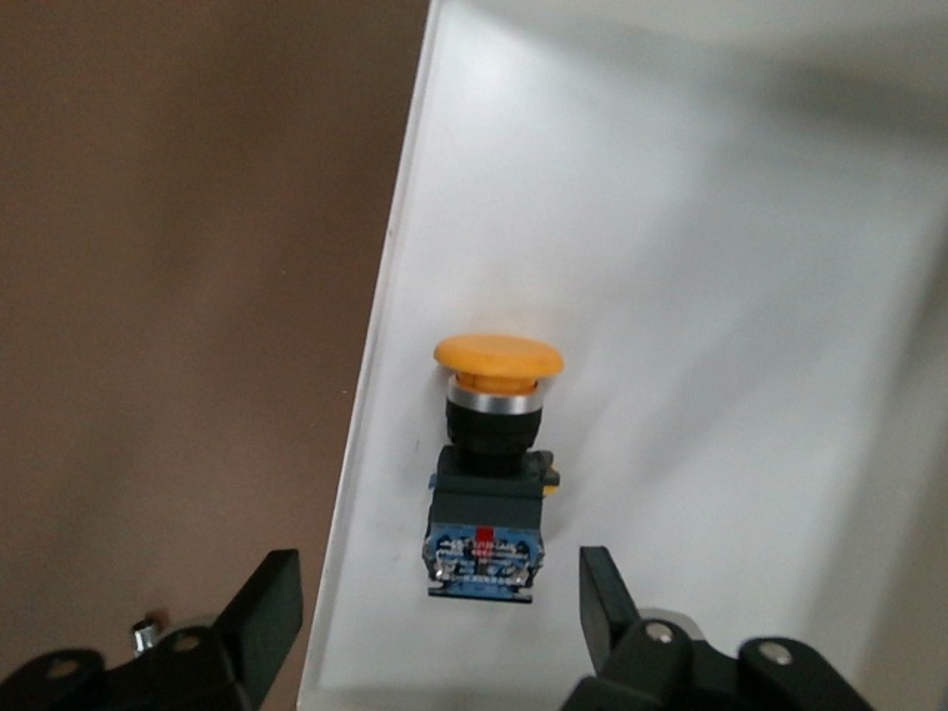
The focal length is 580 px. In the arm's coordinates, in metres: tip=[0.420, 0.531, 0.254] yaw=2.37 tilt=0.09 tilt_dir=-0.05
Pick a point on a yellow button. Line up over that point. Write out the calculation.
Yellow button: pixel (493, 459)
Spot straight below the gripper: (449, 522)
Error right in the image ≈ 0.014 m
Error up in the image ≈ 0.017 m
Image right, in the arm's axes = (cos(yaw), sin(yaw)) = (cos(2.37), sin(2.37)) = (-0.717, 0.697)
Image up, in the arm's axes = (-sin(yaw), cos(yaw)) = (-0.697, -0.717)
Move = error right · image right + error up · image up = 0.014 · (-0.717, 0.697) + 0.017 · (-0.697, -0.717) = (-0.022, -0.002) m
Target = tip + move = (0.420, 0.531) + (-0.022, -0.002) = (0.398, 0.529) m
Distance to move = √((-0.022)² + (-0.002)²) = 0.022 m
Already lined up (within 0.02 m)? 0.022 ≥ 0.02, so no
